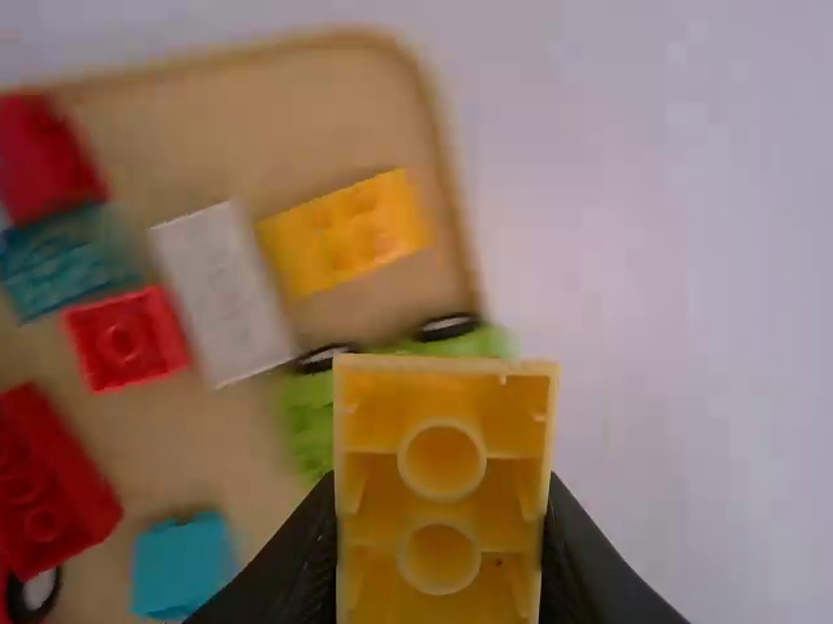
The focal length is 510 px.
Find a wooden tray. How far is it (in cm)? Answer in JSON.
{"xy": [270, 124], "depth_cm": 19.2}
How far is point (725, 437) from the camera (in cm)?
25.5
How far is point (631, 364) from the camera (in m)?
0.239
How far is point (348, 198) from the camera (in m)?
0.184
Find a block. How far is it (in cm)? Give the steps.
Pixel: (444, 438)
Endpoints: (336, 489), (547, 489)
Apparent size = 547 - 336 = 211 px
Actual size: about 3.3 cm
Distance = focal length * actual size / apparent size = 510 * 3.3 / 211 = 8.0 cm
